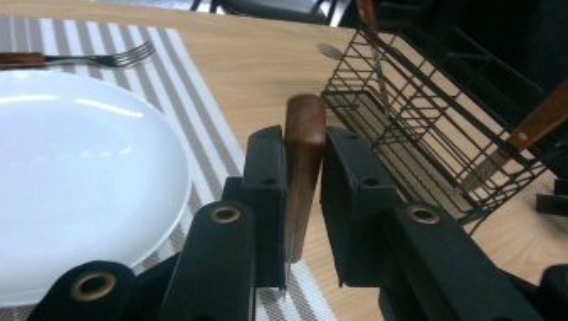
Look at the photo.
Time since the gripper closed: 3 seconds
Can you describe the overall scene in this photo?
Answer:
A dark gripper holds a utensil with a brown handle over a wooden tabletop. On the left, a white plate and a fork rest on a striped placemat. On the right is a dark wire basket with more wooden-handled utensils in it.
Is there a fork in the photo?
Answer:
Yes, there is a fork at the upper left.
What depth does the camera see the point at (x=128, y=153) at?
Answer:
The depth is 0.292 m.
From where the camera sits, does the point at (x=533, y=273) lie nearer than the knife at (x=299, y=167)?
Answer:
Nope.
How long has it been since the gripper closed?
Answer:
3 seconds
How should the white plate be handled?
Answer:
Hold it by the rim and keep it level, setting it down gently so it doesn't chip.
